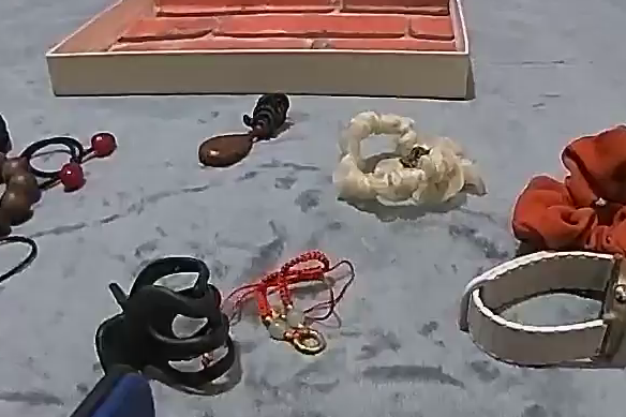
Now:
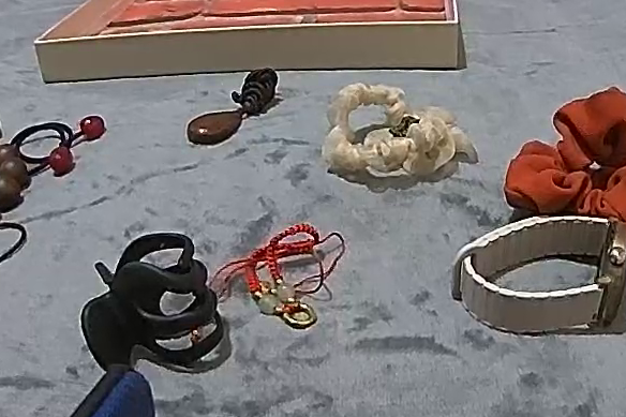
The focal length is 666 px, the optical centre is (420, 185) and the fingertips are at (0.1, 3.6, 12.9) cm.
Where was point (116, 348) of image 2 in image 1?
[127, 369]
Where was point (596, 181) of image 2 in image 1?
[602, 217]
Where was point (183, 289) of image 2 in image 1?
[197, 313]
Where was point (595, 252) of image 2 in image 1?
[600, 288]
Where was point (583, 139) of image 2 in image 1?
[591, 176]
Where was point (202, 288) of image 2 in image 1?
[215, 312]
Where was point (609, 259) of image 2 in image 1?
[614, 296]
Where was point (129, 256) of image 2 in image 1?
[144, 279]
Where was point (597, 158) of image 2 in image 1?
[604, 194]
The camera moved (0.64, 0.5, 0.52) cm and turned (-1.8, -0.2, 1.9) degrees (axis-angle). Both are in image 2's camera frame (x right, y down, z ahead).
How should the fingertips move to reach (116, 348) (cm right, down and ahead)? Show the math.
Match in image 1: (127, 369)
Lens distortion: too large to triangulate
Depth ≈ 22.8 cm
Right of the camera ≈ -11.5 cm
Down from the camera ≈ 6.2 cm
Offset = (right, down, depth) - fingertips = (-11.5, 6.2, 22.8) - (0.1, 3.6, 12.9) = (-11.6, 2.6, 9.9) cm
Would the fingertips close on that exact spot? no
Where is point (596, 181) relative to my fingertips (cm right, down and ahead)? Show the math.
Match in image 1: (602, 217)
Lens distortion: small
Corrected for the turn = (602, 217) rotated by (1.8, 0.2, -1.9) degrees = (605, 190)
Parallax in x = 605 - 596 = 9 px, too small to triangulate
Depth ≈ 32.8 cm
Right of the camera ≈ 8.9 cm
Down from the camera ≈ -0.2 cm
Offset = (right, down, depth) - fingertips = (8.9, -0.2, 32.8) - (0.1, 3.6, 12.9) = (8.8, -3.8, 19.9) cm
Would the fingertips close on that exact spot? no
